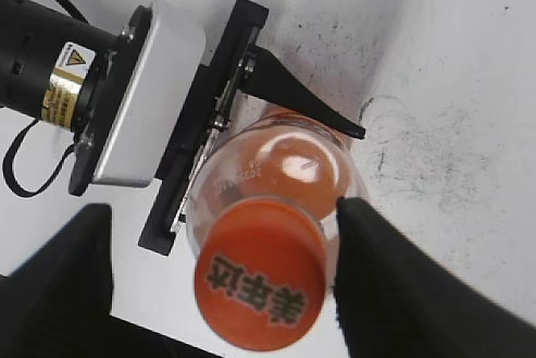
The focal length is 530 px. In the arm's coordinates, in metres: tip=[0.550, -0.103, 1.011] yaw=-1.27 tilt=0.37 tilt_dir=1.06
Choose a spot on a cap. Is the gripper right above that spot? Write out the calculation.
Cap: pixel (262, 273)
Going straight down, the gripper lands at: (224, 242)
Error right in the picture ~ 0.011 m
Error up in the picture ~ -0.003 m
Picture right, in the arm's axes = (cos(yaw), sin(yaw)) = (cos(-1.27), sin(-1.27)) = (0.296, -0.955)
Picture up, in the arm's axes = (-sin(yaw), cos(yaw)) = (0.955, 0.296)
Move = error right * picture right + error up * picture up = 0.011 * (0.296, -0.955) + (-0.003) * (0.955, 0.296) = (0.000, -0.011) m
Target = tip + move = (0.550, -0.103) + (0.000, -0.011) = (0.550, -0.114) m
Length of the move = sqrt(0.000**2 + (-0.011)**2) = 0.011 m
Lined up (within 0.02 m)? 0.011 < 0.02, so yes
